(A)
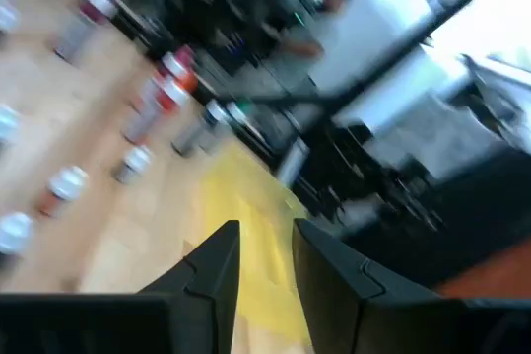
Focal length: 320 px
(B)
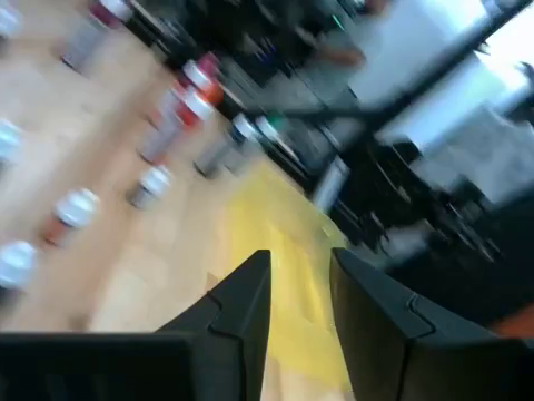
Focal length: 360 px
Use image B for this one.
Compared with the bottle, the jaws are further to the right in the image.
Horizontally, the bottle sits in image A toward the left.
